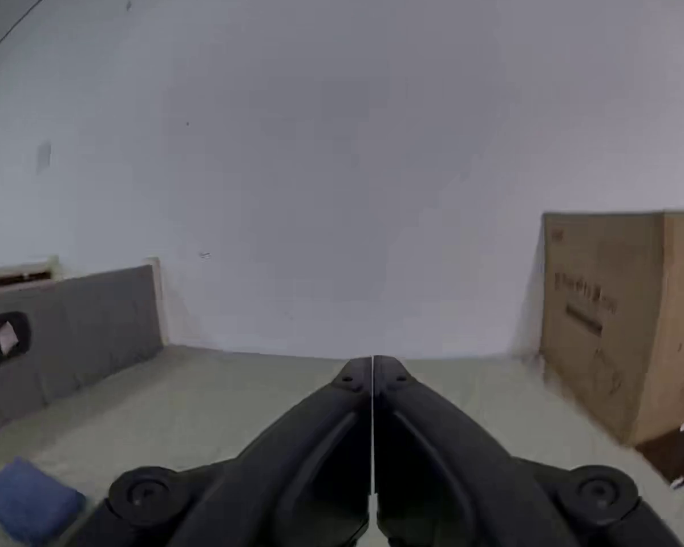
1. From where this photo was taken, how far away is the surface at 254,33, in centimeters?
103.4 centimeters.
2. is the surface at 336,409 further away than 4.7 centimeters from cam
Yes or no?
Yes.
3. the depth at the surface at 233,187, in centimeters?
115.3 centimeters.
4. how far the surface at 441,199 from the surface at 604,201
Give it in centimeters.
63.3 centimeters.
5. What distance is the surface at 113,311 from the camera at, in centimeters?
100.7 centimeters.
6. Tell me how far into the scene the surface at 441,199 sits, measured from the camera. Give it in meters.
1.019 meters.
